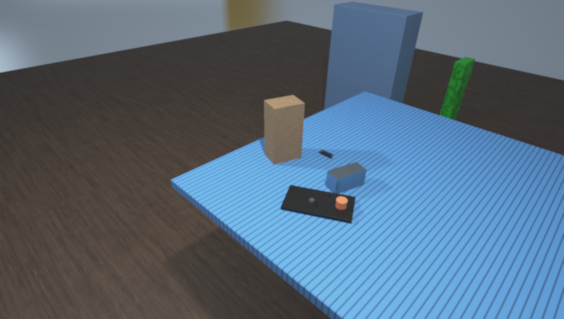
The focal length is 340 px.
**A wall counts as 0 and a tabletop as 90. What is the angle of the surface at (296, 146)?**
0 deg

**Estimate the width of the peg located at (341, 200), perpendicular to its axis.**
28 mm

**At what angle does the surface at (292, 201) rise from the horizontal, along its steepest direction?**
0 deg

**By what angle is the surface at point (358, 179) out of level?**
90 deg

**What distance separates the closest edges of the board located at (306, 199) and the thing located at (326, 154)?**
182 mm

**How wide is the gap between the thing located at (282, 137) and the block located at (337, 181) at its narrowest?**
159 mm

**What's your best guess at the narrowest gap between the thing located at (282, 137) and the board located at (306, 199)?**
123 mm

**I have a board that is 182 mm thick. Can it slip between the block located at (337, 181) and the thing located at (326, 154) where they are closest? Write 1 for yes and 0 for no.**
0

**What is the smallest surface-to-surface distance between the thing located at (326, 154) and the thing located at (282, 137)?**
63 mm

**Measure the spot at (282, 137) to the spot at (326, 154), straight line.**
166 mm

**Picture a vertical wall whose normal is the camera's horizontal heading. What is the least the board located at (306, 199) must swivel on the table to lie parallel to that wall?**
16 deg

